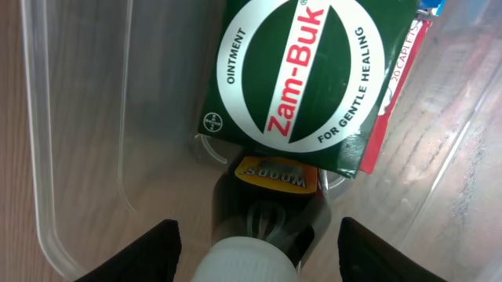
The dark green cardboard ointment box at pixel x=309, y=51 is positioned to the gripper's right.
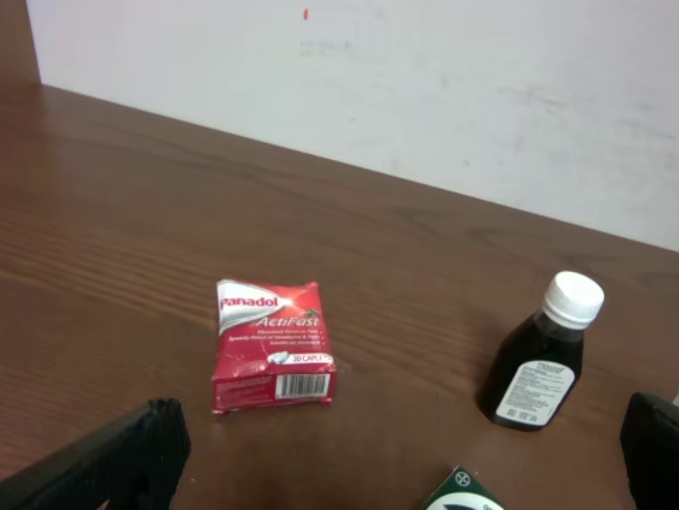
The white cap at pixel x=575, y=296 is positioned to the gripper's right.
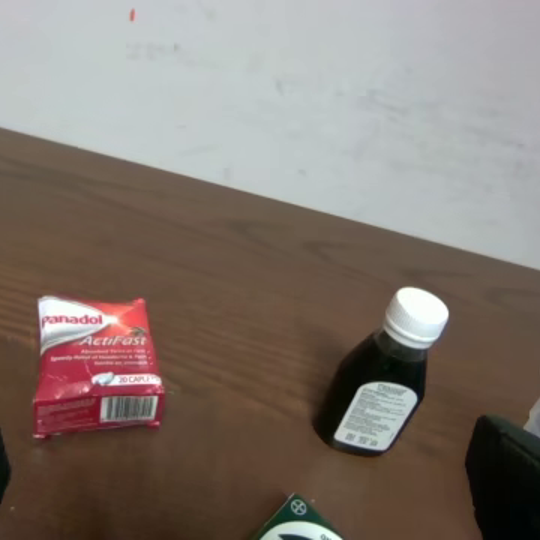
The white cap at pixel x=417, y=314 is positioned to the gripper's right.
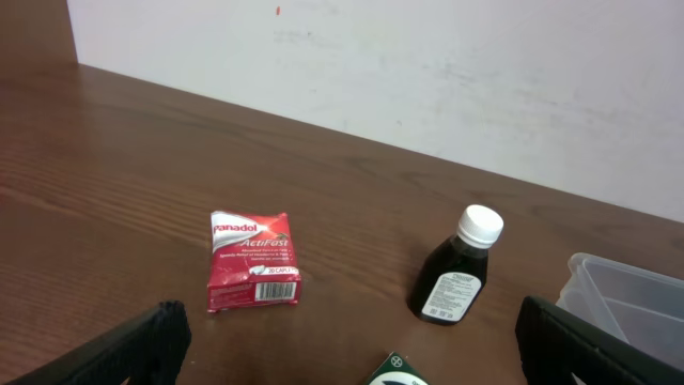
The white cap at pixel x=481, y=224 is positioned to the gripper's right.
